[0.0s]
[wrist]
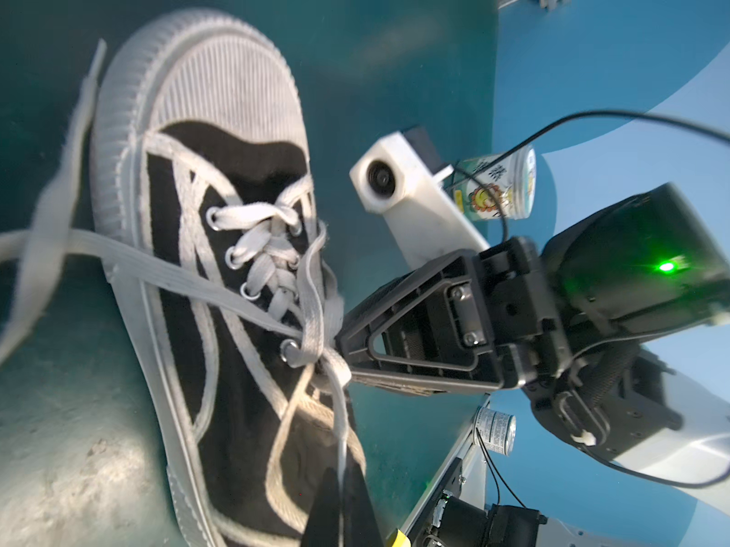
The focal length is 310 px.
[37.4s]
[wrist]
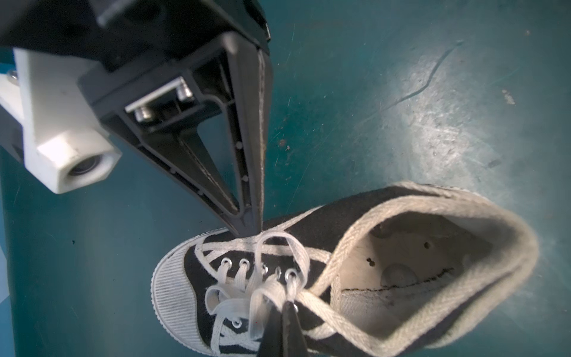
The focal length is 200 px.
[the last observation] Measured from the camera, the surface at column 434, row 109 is 149 millimeters away.
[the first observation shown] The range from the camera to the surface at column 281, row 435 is 108 millimeters.
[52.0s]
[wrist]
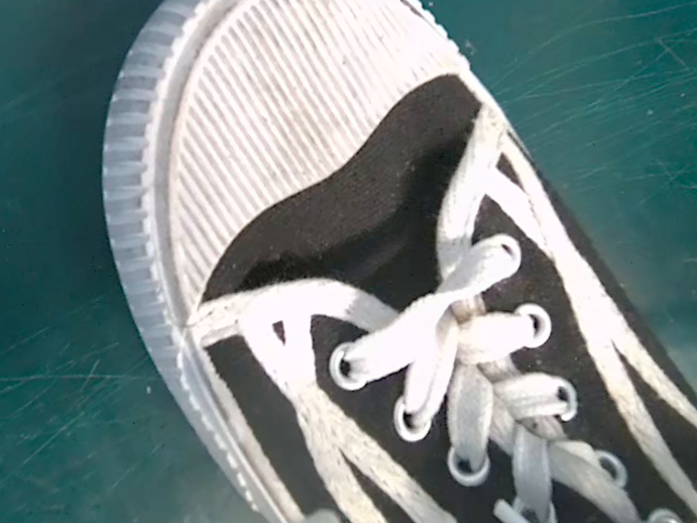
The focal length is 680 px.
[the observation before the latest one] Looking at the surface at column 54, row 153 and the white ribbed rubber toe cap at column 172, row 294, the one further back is the white ribbed rubber toe cap at column 172, row 294.
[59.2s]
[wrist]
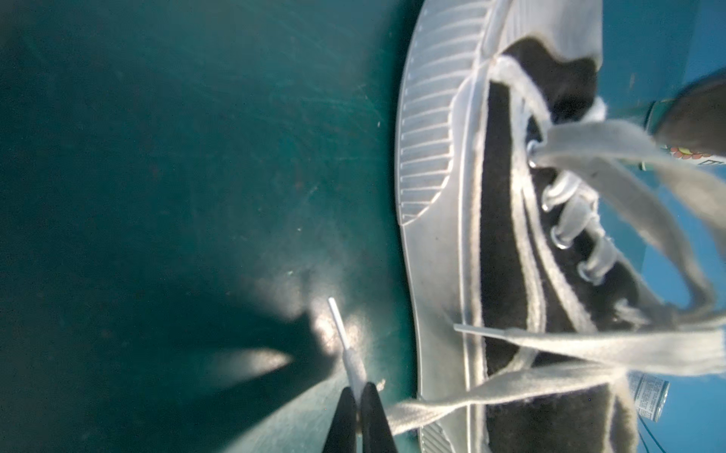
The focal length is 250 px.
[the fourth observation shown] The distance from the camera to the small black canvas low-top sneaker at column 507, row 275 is 84 millimeters.
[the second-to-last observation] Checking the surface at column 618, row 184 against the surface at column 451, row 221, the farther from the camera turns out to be the surface at column 618, row 184.
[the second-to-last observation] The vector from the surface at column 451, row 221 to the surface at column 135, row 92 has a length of 69 millimeters.
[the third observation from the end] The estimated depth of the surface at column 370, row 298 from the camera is 128 millimeters.
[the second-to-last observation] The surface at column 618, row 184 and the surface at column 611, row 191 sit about 3 millimeters from each other.
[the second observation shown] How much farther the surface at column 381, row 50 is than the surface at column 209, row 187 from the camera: 71 millimeters.
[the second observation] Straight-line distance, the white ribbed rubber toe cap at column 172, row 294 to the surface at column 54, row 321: 236 millimeters.
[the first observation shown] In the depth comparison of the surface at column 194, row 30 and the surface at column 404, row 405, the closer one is the surface at column 194, row 30.
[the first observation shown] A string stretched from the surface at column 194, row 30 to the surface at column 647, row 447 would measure 299 millimeters.
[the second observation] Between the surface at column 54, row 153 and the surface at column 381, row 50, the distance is 217 millimeters.
